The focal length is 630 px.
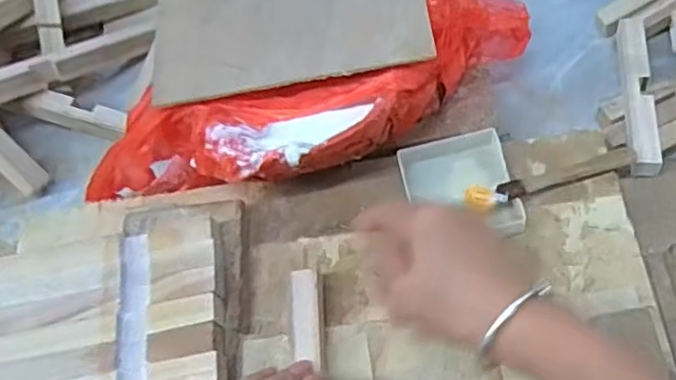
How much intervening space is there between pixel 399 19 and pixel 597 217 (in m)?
0.185

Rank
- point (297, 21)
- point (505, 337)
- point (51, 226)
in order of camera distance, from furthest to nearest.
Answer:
1. point (51, 226)
2. point (297, 21)
3. point (505, 337)

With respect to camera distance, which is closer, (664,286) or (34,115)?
(664,286)

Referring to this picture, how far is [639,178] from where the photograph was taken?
0.432 metres

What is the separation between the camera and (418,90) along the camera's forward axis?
416 millimetres

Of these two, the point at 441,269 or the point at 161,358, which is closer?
the point at 441,269

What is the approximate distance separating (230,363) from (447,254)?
0.158 m

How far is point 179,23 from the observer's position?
43.6cm

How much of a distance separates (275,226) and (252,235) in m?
0.018

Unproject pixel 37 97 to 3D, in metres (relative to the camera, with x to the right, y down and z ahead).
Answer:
(-0.237, -0.074, 0.554)

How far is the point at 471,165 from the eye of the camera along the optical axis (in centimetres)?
42.9

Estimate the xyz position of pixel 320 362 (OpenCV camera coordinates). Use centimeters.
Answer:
(-0.8, 10.3, 37.7)

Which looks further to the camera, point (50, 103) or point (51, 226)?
point (50, 103)

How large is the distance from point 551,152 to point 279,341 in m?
0.222

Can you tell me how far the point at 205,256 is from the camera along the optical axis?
0.392 m

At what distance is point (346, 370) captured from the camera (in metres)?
0.378

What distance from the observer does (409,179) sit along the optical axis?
0.434 metres

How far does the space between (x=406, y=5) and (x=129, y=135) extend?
0.205 m

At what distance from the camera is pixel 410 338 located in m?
0.382

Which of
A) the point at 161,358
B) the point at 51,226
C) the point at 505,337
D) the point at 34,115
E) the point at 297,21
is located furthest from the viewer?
the point at 34,115

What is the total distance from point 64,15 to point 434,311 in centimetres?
45.2

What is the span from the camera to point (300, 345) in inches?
14.83

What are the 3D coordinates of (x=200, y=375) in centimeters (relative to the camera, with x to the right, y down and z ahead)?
(-7.4, 10.3, 36.2)
